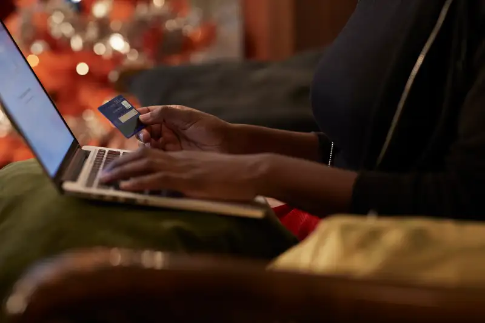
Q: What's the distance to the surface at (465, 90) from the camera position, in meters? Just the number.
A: 1.018
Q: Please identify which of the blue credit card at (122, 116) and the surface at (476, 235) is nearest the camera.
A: surface at (476, 235)
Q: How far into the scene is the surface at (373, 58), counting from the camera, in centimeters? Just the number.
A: 109.9
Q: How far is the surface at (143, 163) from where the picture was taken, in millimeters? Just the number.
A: 1043
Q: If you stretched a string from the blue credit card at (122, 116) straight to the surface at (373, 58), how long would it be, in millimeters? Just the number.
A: 430
